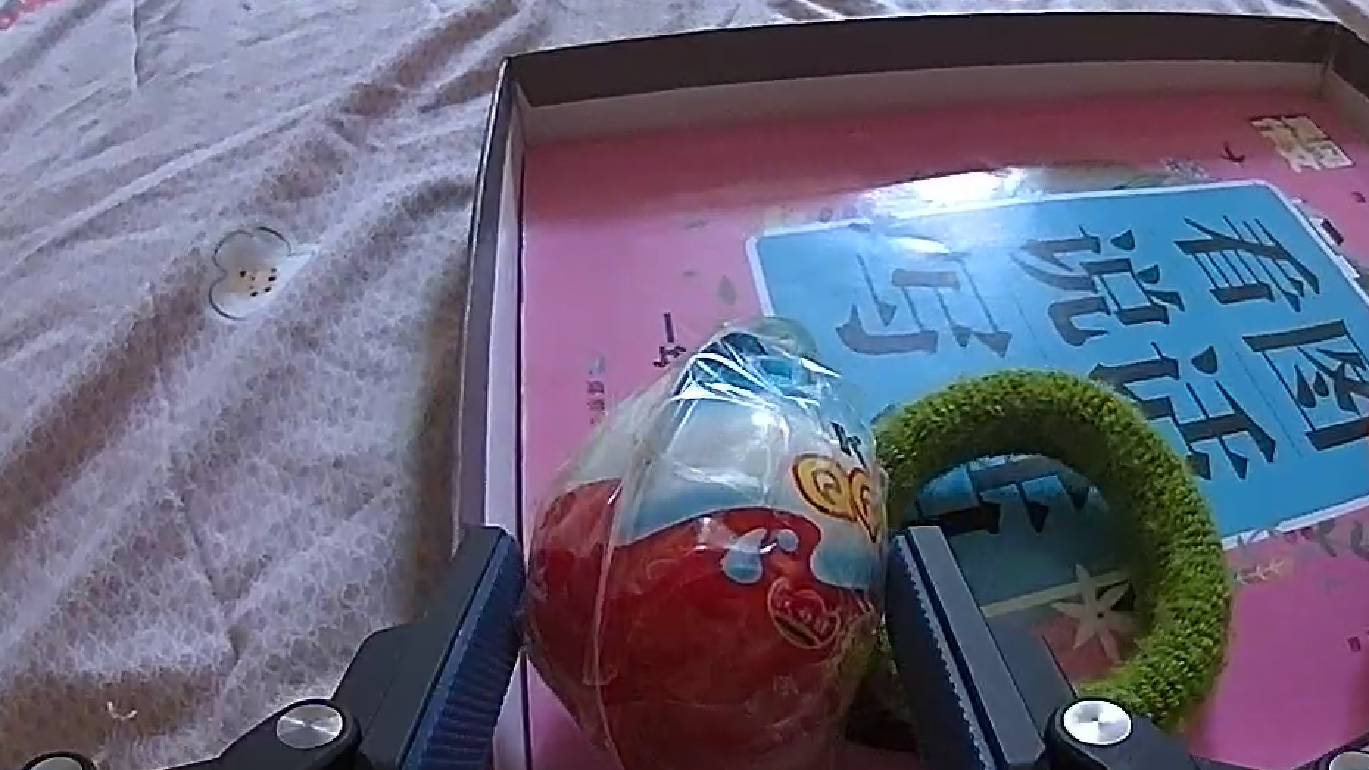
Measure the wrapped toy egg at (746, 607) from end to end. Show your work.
Actual size ≈ 5.3 cm
Endpoints: (611, 414), (839, 738)
Size in pixels = √((839 - 611)² + (738 - 414)²) = 396 px
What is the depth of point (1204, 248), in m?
0.224
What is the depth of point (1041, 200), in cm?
23.9
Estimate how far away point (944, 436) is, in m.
0.159
